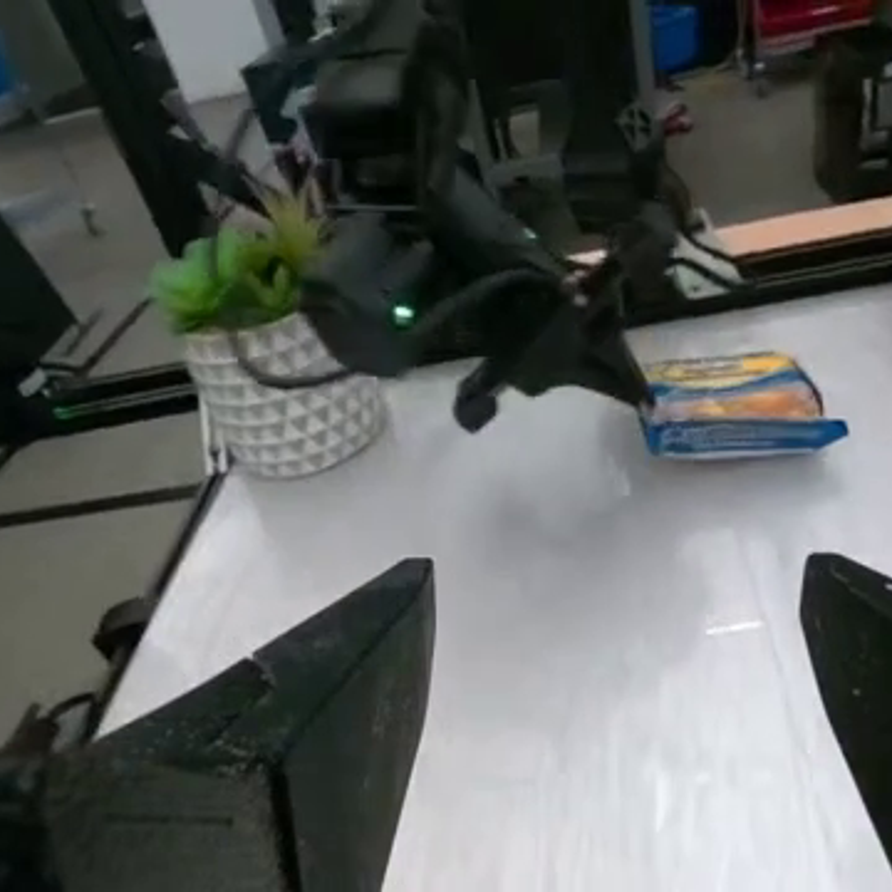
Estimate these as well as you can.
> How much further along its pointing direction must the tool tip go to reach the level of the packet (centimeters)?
38.9
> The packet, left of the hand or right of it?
right
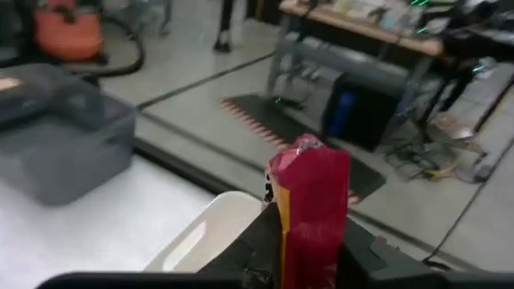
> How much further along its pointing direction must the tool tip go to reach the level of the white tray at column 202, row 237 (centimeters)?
13.4
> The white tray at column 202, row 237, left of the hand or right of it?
left
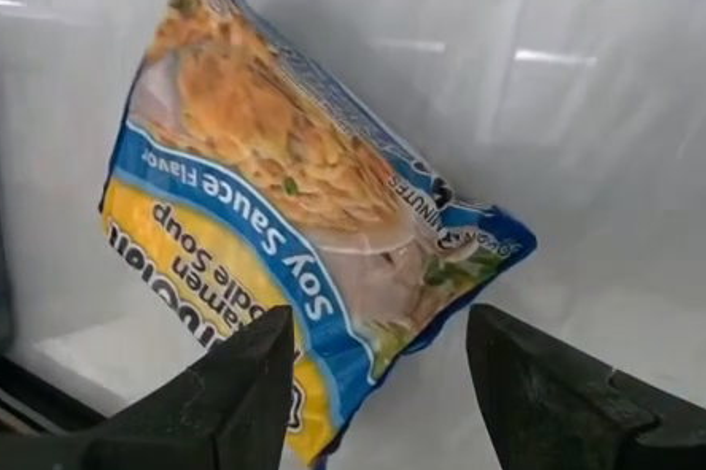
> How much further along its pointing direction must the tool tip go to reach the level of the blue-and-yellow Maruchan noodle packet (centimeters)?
3.5
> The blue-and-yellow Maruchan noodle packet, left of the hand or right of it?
left
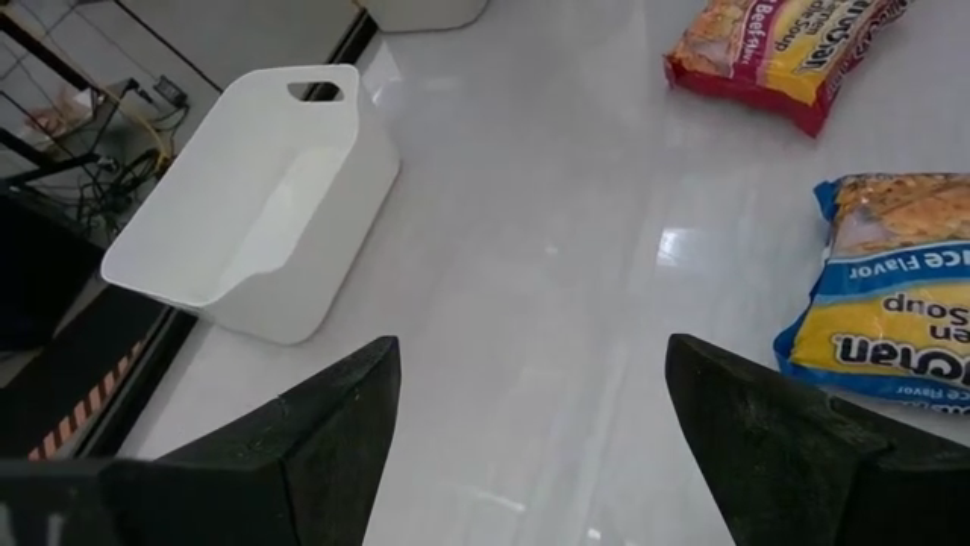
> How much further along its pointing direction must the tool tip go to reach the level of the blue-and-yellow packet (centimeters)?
9.8
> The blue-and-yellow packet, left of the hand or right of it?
right
